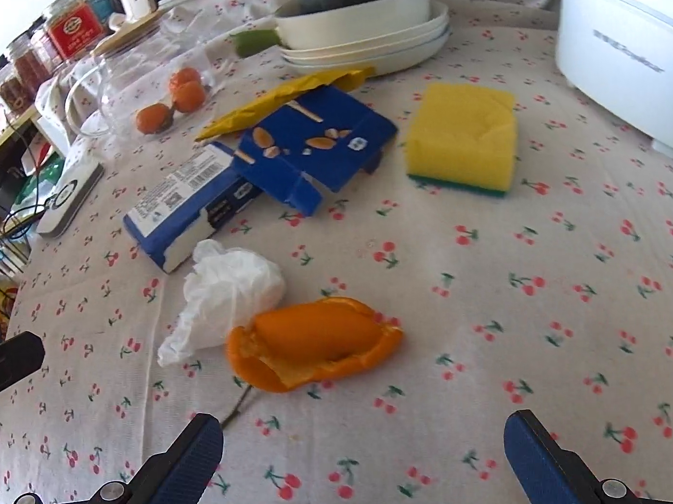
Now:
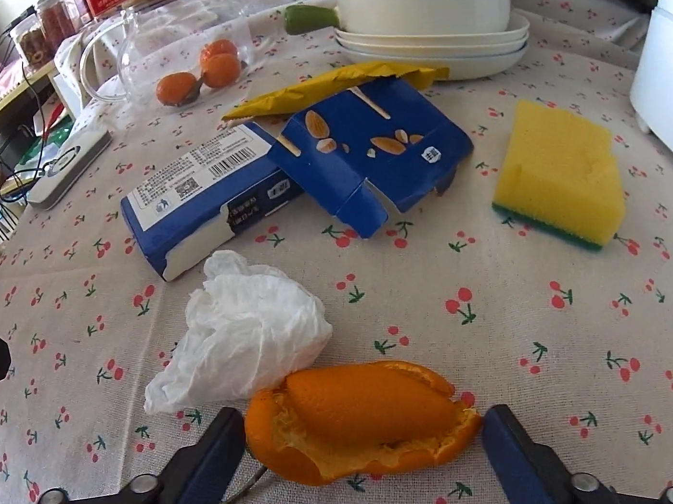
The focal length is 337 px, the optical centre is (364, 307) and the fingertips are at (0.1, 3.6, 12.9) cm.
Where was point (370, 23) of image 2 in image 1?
[306, 38]
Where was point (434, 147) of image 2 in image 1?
[360, 137]
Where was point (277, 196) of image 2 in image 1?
[243, 196]
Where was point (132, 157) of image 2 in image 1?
[124, 182]
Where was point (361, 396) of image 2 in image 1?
[305, 321]
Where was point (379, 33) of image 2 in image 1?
[314, 47]
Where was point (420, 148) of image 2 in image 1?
[347, 140]
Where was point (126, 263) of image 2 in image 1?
[134, 266]
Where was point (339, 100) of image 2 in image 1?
[279, 114]
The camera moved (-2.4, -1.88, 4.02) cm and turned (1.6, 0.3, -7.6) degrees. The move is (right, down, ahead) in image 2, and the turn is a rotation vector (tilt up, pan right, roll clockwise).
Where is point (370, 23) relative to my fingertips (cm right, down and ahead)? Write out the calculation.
Match in image 1: (306, 38)
Lens distortion: too large to triangulate
Estimated depth ≈ 16.9 cm
Right of the camera ≈ 0.4 cm
Down from the camera ≈ -19.4 cm
From the fingertips = (right, down, depth) - fingertips = (0.4, -19.4, 16.9) - (0.1, 3.6, 12.9) = (0.3, -23.0, 4.0) cm
Would closing now pinch that exact spot? no
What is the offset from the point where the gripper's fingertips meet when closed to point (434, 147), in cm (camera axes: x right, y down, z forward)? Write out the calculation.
Match in image 1: (360, 137)
Lens distortion: too large to triangulate
Estimated depth ≈ 14.7 cm
Right of the camera ≈ 3.4 cm
Down from the camera ≈ -7.7 cm
From the fingertips = (right, down, depth) - fingertips = (3.4, -7.7, 14.7) - (0.1, 3.6, 12.9) = (3.3, -11.3, 1.8) cm
Would closing now pinch that exact spot? no
